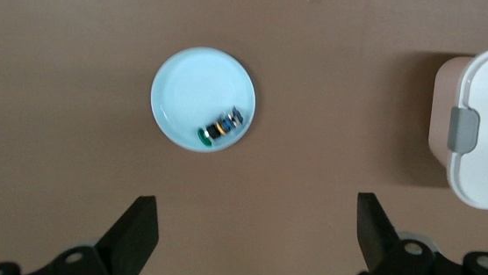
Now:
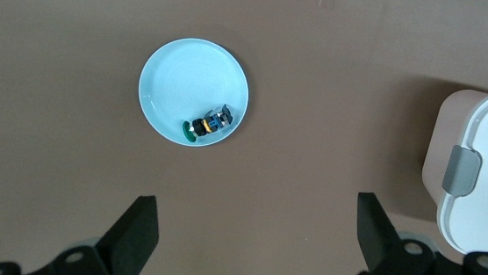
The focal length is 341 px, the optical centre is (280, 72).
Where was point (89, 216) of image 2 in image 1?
hidden
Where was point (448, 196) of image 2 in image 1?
[454, 155]
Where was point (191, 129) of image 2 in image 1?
[206, 134]
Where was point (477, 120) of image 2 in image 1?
[469, 81]
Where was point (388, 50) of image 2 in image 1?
[378, 32]
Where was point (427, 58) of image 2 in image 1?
[415, 34]
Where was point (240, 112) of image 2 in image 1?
[250, 111]
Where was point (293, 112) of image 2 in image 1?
[299, 103]
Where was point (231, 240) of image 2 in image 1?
[259, 235]
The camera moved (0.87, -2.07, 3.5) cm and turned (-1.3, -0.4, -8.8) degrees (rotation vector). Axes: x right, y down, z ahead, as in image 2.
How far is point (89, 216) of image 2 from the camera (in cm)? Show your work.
Same point in image 1: hidden, so can't triangulate
Estimated depth ≈ 62.6 cm
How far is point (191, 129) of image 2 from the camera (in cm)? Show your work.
Same point in image 1: (206, 134)
Lens distortion: small
Without the rotation = (206, 134) rotated by (1.3, 0.4, 8.8) degrees = (201, 114)
Parallax in y = 114 - 129 = -15 px
Pixels from centre = 114 - 72 = 42 px
Depth = (focal length · move down - pixels from centre · move ahead) / parallax = (341 · (-2.07) - 42 · 3.5) / (-15) = (-705.87 - 147) / (-15) = -852.87 / (-15) = 56.9 cm
